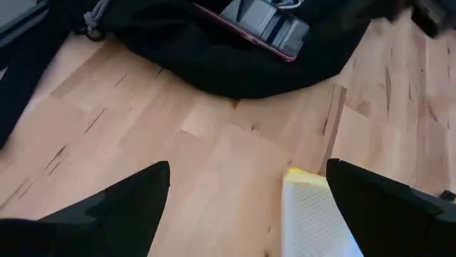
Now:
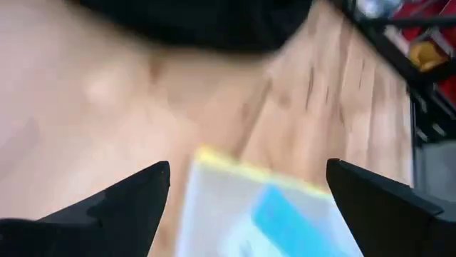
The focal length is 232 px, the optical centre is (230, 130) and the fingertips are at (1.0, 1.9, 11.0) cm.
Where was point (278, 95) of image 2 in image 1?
[355, 103]
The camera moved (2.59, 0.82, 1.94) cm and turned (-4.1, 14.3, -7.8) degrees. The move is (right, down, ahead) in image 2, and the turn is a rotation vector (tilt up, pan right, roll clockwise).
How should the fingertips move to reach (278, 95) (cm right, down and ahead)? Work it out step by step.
In image 1: (355, 103)
Lens distortion: small
Corrected for the turn = (355, 103) rotated by (4.1, -14.3, 7.8) degrees = (292, 101)
Parallax in x = 292 - 278 = 14 px
Pixels from centre = 292 - 230 = 62 px
Depth = (focal length * move right - pixels from centre * move ahead) / parallax = (232 * 2.59 - 62 * 1.94) / 14 = (600.88 - 120.28) / 14 = 480.6 / 14 = 34.3 cm
Right of the camera: about 7.3 cm
Down from the camera: about -5.3 cm
From the fingertips = (right, down, depth) - fingertips = (7.3, -5.3, 34.3) - (1.0, 1.9, 11.0) = (6.3, -7.2, 23.3) cm
Between the fingers? no
